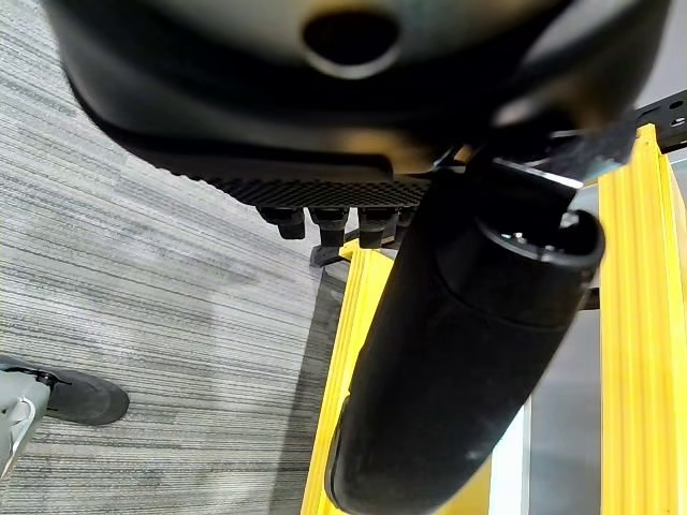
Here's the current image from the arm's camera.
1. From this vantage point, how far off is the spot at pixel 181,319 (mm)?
539
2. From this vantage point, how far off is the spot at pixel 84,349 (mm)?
463
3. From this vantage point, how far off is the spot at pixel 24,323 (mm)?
427
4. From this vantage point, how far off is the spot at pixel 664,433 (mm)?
230
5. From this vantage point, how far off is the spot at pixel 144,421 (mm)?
496
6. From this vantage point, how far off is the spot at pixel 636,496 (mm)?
229
